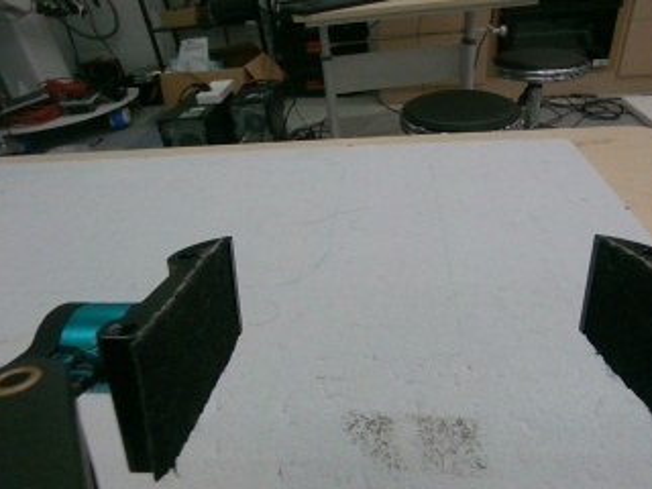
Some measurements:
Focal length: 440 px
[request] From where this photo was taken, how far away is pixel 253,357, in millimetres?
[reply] 212 millimetres.
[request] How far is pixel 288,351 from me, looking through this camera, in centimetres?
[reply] 21 centimetres.
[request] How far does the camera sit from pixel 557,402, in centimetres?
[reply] 17 centimetres.
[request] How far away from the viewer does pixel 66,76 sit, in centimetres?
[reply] 281 centimetres.
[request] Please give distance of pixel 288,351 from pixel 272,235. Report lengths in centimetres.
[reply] 11 centimetres.
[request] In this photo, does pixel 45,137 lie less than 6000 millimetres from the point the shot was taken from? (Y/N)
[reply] Y.
